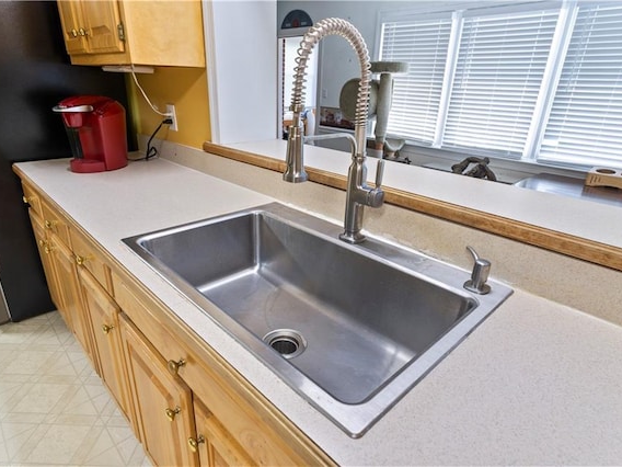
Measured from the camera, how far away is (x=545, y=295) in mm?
746

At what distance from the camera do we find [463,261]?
850mm

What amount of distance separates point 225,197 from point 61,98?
111 cm

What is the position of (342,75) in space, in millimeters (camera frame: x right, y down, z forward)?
(345, -1753, 4149)

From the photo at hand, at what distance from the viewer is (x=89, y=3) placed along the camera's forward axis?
1348 mm

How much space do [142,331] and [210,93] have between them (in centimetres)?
100

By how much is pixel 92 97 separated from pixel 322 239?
130cm

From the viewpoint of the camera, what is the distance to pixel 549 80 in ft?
9.91

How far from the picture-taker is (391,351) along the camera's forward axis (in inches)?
34.4

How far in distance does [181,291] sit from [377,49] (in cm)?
387

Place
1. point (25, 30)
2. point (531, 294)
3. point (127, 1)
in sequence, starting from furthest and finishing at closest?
1. point (25, 30)
2. point (127, 1)
3. point (531, 294)

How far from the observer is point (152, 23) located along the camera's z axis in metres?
1.27

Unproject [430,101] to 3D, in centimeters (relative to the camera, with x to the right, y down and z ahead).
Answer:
(119, -131, 373)

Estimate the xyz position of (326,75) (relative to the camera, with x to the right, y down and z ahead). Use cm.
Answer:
(18, -181, 429)

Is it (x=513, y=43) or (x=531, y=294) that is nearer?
(x=531, y=294)

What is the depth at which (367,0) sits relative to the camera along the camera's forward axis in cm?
377

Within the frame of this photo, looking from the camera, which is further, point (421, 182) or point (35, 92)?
point (35, 92)

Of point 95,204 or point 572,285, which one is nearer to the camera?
point 572,285

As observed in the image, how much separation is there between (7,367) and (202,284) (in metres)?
1.29

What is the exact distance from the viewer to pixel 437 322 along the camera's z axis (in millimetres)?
805

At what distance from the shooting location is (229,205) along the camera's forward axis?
124cm

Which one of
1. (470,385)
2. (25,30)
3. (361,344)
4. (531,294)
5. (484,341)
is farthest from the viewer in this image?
(25,30)

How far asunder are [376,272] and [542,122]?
301cm
